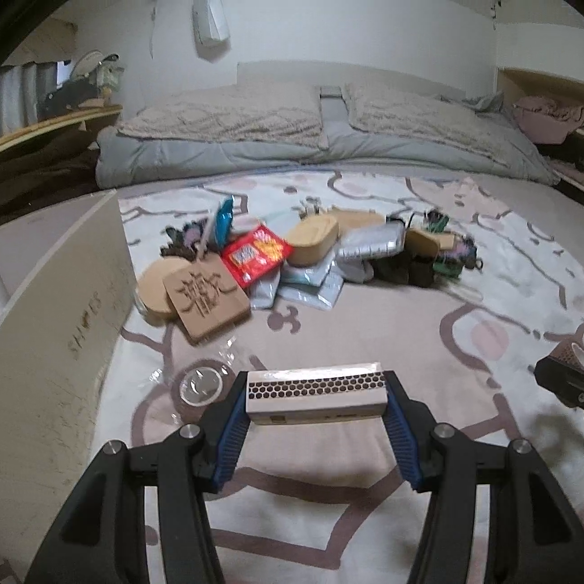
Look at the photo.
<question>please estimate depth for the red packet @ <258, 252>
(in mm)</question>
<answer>271 mm.</answer>
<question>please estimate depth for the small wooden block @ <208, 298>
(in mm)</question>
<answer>236 mm.</answer>
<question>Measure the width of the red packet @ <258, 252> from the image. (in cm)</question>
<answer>6.3 cm.</answer>
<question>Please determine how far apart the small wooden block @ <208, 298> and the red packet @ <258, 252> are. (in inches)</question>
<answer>2.8 in.</answer>
